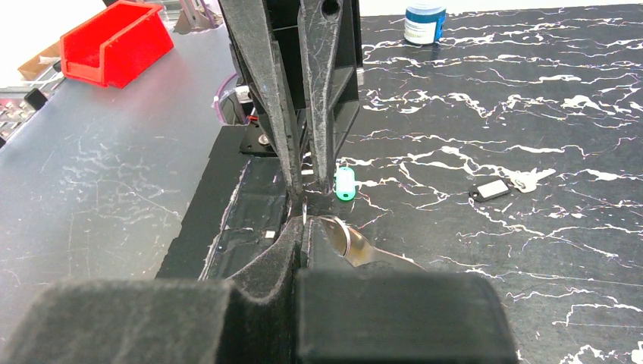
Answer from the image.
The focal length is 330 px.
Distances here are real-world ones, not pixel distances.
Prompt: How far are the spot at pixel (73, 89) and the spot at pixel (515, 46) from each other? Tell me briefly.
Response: My estimate is 78.9 cm.

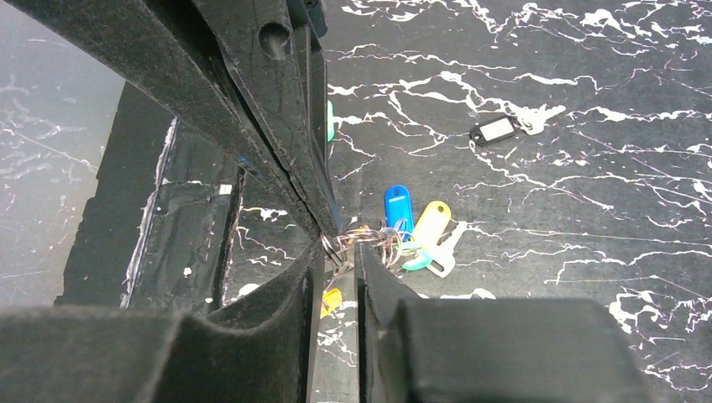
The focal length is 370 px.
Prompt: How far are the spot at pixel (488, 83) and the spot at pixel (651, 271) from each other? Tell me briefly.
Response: My estimate is 22.0 cm.

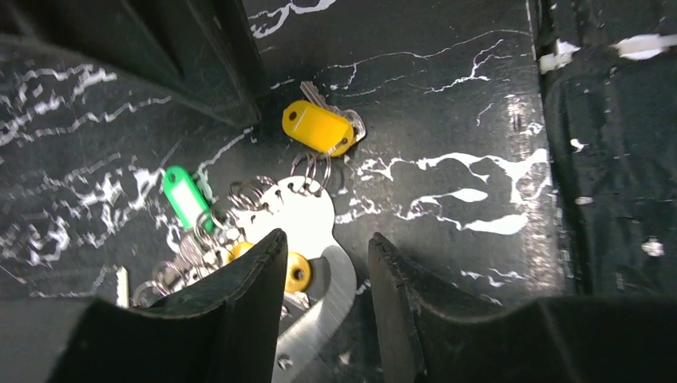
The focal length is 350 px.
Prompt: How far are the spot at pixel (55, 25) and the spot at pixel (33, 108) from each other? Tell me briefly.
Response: My estimate is 23.0 cm.

